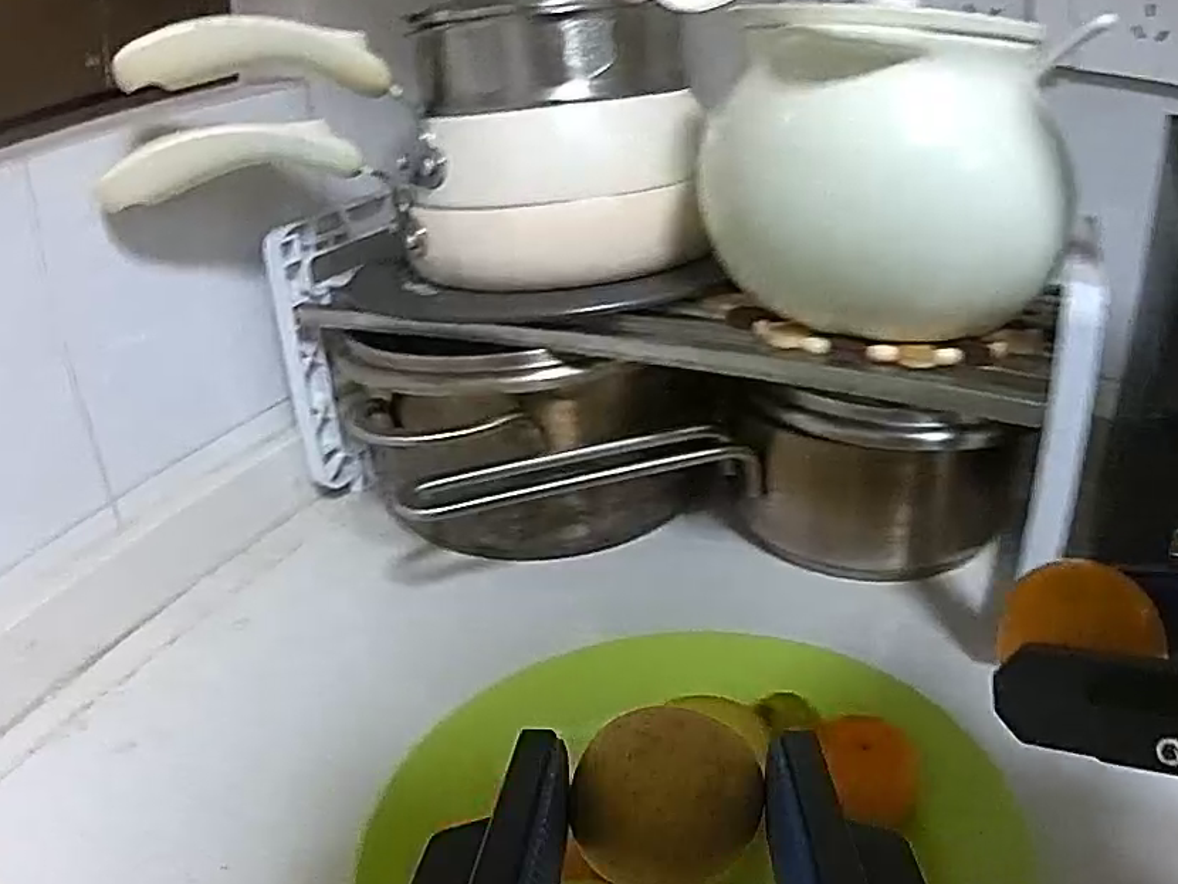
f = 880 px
Which edge of the image, left or right, should be trimmed inward to remove the brown fruit at <663, 783> while keeping the orange at <1066, 603>?
1. right
2. left
Answer: 2. left
If the orange at <1066, 603> tows the brown fruit at <663, 783> behind it, which way is the pair heading in the image, right or left?
1. right
2. left
Answer: 1. right
A caption banner slides in from one edge of the photo. From which edge, top or bottom, must it come to cover the orange at <1066, 603> before the brown fruit at <663, 783>?
1. top
2. bottom
Answer: 1. top
Suppose the image is a map with north at the top. Is the brown fruit at <663, 783> north of the orange at <1066, 603>?
1. yes
2. no
Answer: 2. no
